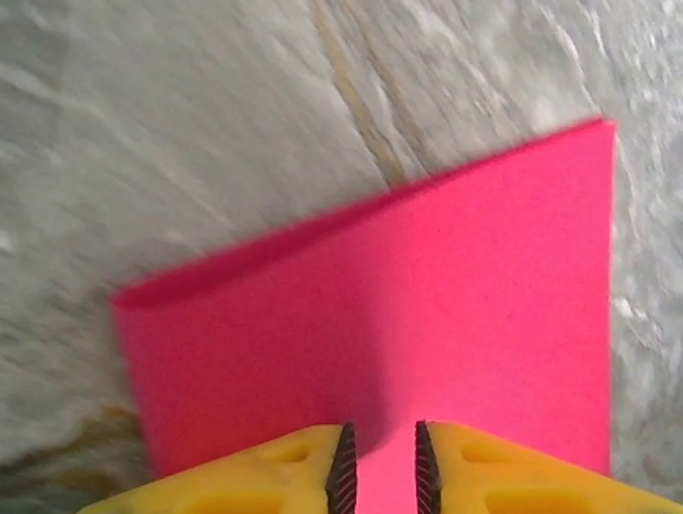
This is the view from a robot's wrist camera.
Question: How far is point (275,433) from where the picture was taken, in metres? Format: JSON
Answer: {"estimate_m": 0.09}

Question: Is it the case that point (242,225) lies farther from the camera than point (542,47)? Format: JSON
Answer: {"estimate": false}

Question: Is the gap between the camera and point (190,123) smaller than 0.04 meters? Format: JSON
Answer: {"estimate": false}

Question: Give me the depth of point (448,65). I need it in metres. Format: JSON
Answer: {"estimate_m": 0.09}

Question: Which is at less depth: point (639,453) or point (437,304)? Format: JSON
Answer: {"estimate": "point (437,304)"}

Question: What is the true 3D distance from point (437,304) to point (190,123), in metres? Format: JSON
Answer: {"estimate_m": 0.05}

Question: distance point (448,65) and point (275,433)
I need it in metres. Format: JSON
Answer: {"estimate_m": 0.06}

